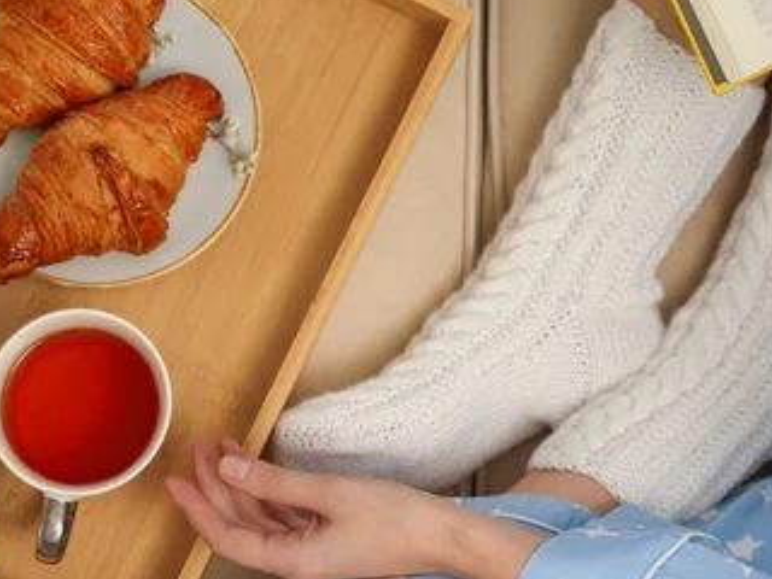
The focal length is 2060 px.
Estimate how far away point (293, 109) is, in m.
1.088
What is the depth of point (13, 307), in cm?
106.5
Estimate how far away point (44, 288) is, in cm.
106.6
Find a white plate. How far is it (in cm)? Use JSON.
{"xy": [203, 182], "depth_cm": 105.9}
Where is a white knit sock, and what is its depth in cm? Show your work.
Pixel: (546, 276)
Opposite edges: (387, 474), (700, 73)
Apparent size = √((700 - 387)² + (474 - 73)²) = 509 px
True size ≈ 27.0 cm
Depth = focal length · true size / apparent size = 2060 · 27.0 / 509 = 109.3 cm
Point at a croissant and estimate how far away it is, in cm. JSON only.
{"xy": [102, 179], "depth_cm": 100.4}
